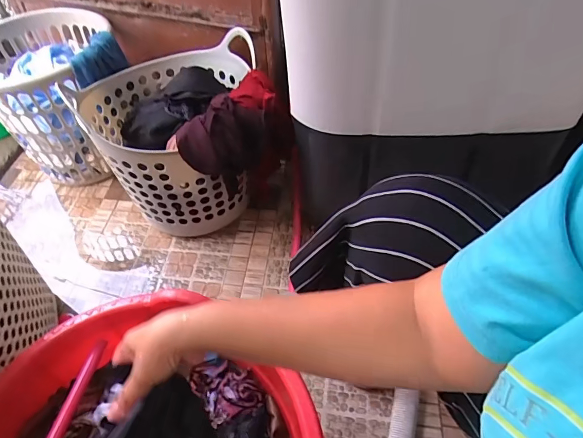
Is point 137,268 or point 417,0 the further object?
point 137,268

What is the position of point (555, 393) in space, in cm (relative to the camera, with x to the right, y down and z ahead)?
(13.8, 9.2, 22.4)

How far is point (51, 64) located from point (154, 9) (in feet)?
0.915

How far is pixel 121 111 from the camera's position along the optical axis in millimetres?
965

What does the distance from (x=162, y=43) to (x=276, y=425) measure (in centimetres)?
94.0

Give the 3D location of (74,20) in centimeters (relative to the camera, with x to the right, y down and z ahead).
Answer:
(-55.8, -50.9, 102.1)

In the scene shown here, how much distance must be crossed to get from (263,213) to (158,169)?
335 mm

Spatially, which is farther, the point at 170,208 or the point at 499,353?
the point at 170,208

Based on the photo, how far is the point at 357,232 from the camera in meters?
0.435

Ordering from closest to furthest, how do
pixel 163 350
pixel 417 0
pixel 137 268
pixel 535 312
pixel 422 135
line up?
pixel 535 312 → pixel 163 350 → pixel 417 0 → pixel 422 135 → pixel 137 268

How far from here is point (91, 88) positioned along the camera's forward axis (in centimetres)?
87.5

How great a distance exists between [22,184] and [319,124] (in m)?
0.938

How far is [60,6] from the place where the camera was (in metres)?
1.001

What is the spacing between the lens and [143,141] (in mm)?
853

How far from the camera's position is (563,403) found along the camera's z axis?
0.220 meters

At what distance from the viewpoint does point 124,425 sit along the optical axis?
0.376 meters

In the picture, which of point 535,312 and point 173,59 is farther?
point 173,59

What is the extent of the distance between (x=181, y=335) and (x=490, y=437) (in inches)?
9.79

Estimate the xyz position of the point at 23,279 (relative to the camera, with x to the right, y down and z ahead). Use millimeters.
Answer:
(-491, 110, 721)

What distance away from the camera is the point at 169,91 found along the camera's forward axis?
2.731 ft

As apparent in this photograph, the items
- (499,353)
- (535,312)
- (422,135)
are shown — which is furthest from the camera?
(422,135)

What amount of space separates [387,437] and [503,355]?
516 millimetres

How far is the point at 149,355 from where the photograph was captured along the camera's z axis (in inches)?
14.47
